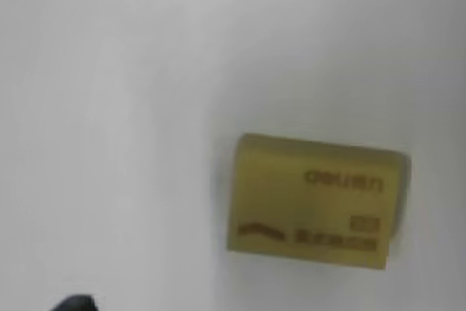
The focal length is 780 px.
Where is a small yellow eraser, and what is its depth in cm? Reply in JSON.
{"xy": [309, 201], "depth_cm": 14.9}
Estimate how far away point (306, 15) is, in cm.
14.5
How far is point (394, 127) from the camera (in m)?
0.15
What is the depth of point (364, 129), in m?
0.15
